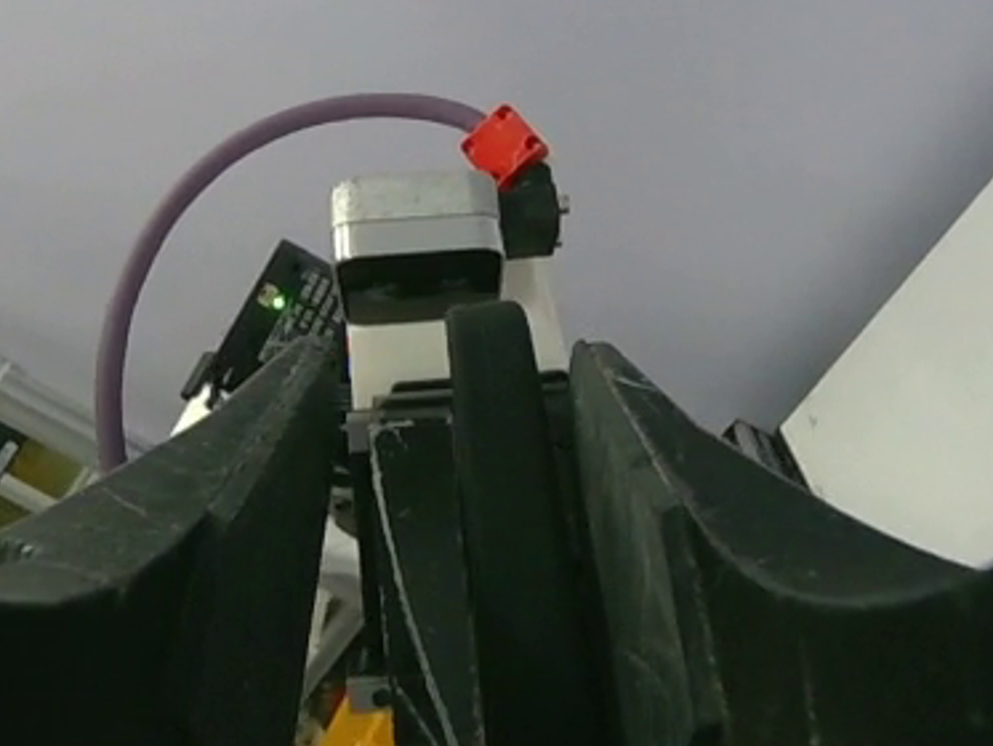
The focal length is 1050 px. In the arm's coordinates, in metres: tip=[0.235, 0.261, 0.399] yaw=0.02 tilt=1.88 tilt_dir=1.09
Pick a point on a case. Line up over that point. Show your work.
Case: at (509, 499)
Spot straight below the gripper: right of the image
Error right in the image: about -0.001 m
Error up in the image: about -0.029 m
Image right, in the arm's axes = (cos(yaw), sin(yaw)) = (cos(0.02), sin(0.02)) = (1.000, 0.020)
Image up, in the arm's axes = (-sin(yaw), cos(yaw)) = (-0.020, 1.000)
Move = error right * image right + error up * image up = -0.001 * (1.000, 0.020) + (-0.029) * (-0.020, 1.000) = (0.000, -0.029) m
Target = tip + move = (0.235, 0.261) + (0.000, -0.029) = (0.235, 0.232) m
Distance to move = sqrt(0.000^2 + (-0.029)^2) = 0.029 m
Already lined up (within 0.02 m)? 0.029 >= 0.02, so no
